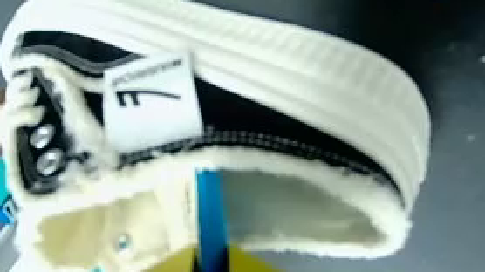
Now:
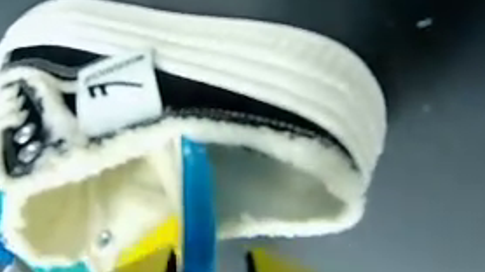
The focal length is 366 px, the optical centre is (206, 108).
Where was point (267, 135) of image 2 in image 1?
[320, 169]
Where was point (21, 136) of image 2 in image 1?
[39, 140]
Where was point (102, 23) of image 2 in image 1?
[130, 13]
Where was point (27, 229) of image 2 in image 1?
[43, 242]
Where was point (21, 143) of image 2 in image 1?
[39, 149]
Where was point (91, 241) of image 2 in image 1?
[108, 244]
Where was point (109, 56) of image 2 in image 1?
[140, 56]
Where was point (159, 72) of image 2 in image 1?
[199, 82]
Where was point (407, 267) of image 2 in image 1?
out of view
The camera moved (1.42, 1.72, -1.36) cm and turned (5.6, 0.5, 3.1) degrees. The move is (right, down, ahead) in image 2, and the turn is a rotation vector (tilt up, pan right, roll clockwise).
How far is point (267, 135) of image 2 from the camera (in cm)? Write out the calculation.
Same point in image 1: (320, 169)
Lens distortion: too large to triangulate
Depth by eye ≈ 11.3 cm
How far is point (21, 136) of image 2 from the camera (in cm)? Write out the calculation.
Same point in image 1: (39, 140)
Lens distortion: too large to triangulate
Depth by eye ≈ 15.2 cm
